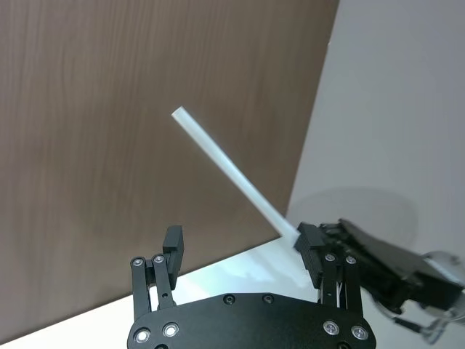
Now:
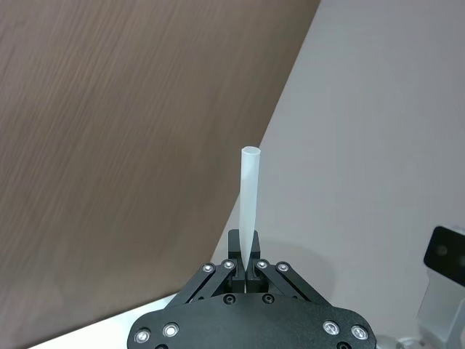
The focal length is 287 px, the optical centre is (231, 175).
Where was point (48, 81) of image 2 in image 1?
[104, 76]
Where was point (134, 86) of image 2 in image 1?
[175, 63]
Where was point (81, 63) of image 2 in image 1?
[125, 55]
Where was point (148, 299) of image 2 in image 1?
[231, 252]
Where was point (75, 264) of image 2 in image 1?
[162, 224]
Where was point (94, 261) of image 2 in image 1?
[176, 221]
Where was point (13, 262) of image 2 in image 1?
[115, 225]
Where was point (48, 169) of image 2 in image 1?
[122, 149]
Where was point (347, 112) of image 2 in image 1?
[411, 31]
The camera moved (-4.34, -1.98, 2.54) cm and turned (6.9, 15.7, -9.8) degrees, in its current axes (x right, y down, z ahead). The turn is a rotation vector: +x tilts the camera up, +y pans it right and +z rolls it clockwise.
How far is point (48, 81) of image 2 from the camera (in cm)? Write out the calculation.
In image 1: (104, 76)
Lens distortion: small
With the camera's turn undone = (104, 76) rotated by (-6.9, -15.7, 9.8) degrees = (23, 71)
Shift in x = 23 - 48 = -25 px
Pixels from centre = 23 - 231 = -208 px
Depth = (focal length · move right - pixels from centre · move ahead) / shift = (287 · (-4.34) - (-208) · 2.54) / (-25) = (-1245.58 - (-528.32)) / (-25) = -717.26 / (-25) = 28.7 cm
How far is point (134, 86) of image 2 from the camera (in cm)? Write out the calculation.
In image 1: (175, 63)
Lens distortion: small
With the camera's turn undone = (175, 63) rotated by (-6.9, -15.7, 9.8) degrees = (110, 79)
Shift in x = 110 - 134 = -24 px
Pixels from centre = 110 - 231 = -121 px
Depth = (focal length · move right - pixels from centre · move ahead) / shift = (287 · (-4.34) - (-121) · 2.54) / (-24) = (-1245.58 - (-307.34)) / (-24) = -938.24 / (-24) = 39.1 cm
